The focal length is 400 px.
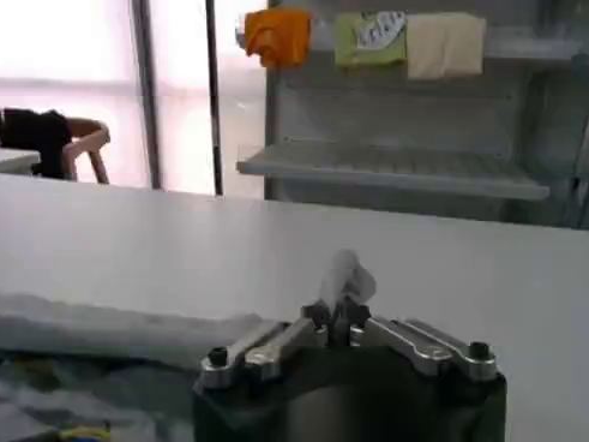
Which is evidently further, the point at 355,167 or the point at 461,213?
the point at 461,213

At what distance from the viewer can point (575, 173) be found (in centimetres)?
91.9

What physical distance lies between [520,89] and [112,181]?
6.479ft

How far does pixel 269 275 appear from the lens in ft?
1.411

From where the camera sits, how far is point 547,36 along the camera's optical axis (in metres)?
1.190

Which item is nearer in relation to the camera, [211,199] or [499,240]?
[499,240]

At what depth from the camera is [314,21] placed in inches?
44.16

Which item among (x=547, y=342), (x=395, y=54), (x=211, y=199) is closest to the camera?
(x=547, y=342)

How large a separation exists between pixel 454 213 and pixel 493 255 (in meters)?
1.039

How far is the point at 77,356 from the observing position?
29.1cm

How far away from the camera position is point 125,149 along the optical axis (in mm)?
2116

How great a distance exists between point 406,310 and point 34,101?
2.435 metres

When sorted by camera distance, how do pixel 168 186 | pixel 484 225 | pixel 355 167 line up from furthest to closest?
1. pixel 168 186
2. pixel 355 167
3. pixel 484 225

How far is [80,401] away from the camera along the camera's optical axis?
0.261 metres

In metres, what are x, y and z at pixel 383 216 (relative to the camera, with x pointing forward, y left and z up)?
(0.615, -0.140, 0.006)

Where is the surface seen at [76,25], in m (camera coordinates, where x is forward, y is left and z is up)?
(1.975, 1.032, 0.923)

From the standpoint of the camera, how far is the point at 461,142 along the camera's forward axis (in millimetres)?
1406

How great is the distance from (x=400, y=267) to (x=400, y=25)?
81.3 centimetres

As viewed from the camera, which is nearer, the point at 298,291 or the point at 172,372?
the point at 172,372

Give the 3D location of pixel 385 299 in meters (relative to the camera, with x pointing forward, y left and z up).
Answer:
(0.383, -0.090, -0.077)

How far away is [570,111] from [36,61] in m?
2.358

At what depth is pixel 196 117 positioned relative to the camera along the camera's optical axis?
75.75 inches

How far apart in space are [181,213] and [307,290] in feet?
0.959
